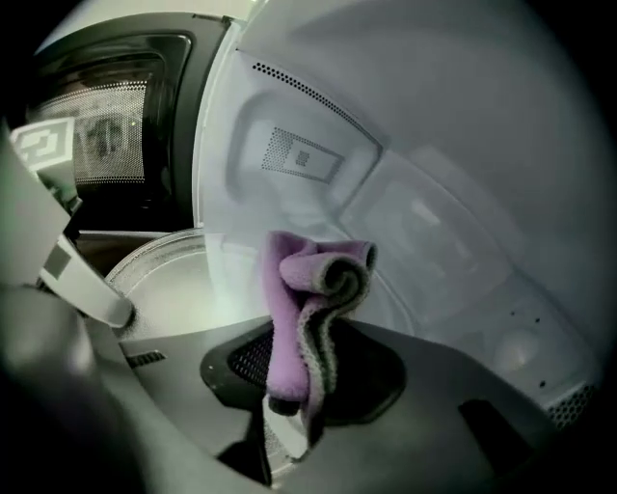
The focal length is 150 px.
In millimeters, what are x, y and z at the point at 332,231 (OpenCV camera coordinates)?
(45, -28, 284)

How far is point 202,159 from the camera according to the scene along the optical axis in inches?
4.34

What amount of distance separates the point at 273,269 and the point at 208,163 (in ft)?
0.400

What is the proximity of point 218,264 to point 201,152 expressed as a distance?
11.0 cm

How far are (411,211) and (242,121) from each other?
26.4cm

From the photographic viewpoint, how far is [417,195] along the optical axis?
7.74 inches

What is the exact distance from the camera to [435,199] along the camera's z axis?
17.5cm

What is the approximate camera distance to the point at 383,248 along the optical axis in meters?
0.260

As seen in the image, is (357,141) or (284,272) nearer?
(284,272)

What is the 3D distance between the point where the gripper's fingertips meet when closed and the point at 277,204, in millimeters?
168

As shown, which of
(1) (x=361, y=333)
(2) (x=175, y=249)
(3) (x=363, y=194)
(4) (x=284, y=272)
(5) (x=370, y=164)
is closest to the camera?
(1) (x=361, y=333)

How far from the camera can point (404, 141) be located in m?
0.158

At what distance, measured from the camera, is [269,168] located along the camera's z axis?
0.587ft

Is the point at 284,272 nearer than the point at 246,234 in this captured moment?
Yes

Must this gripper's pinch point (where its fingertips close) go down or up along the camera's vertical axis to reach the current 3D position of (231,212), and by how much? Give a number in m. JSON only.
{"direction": "up", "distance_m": 0.094}

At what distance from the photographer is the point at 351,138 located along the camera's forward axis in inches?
7.07

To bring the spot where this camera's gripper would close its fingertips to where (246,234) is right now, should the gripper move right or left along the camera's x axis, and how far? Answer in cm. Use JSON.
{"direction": "left", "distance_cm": 7.2}

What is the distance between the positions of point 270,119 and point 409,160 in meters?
0.210

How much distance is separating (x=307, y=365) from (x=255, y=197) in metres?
0.197

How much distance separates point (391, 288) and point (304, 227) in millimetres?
194

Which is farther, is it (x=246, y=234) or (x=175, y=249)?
(x=246, y=234)

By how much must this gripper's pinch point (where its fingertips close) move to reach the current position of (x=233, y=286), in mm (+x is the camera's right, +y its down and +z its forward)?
(-65, -14, 22)

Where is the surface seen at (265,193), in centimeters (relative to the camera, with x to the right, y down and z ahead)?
(-6.3, -7.5, 19.9)

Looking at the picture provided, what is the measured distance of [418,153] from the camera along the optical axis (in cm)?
15.6

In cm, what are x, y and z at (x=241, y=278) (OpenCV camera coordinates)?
(-6.8, 3.3, 13.7)

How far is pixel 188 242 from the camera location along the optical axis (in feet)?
0.415

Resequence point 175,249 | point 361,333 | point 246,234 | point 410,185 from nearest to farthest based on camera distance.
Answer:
point 361,333, point 175,249, point 246,234, point 410,185
